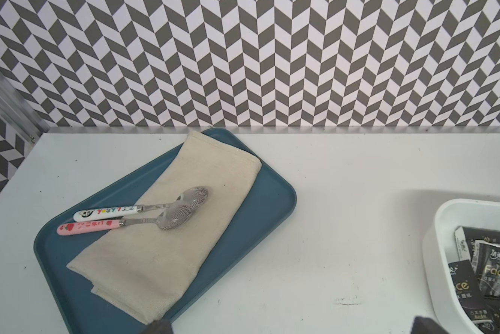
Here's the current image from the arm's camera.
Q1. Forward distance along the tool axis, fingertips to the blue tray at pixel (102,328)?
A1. 122 millimeters

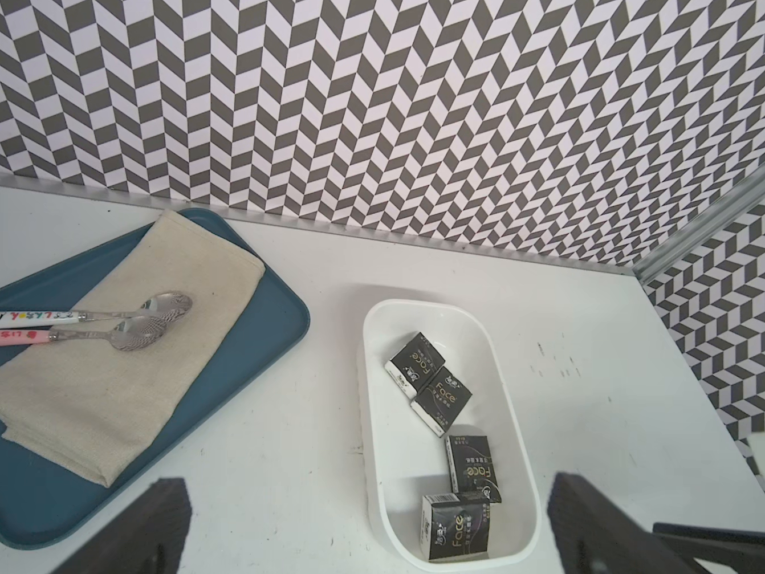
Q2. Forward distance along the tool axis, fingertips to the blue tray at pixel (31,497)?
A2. 131 millimeters

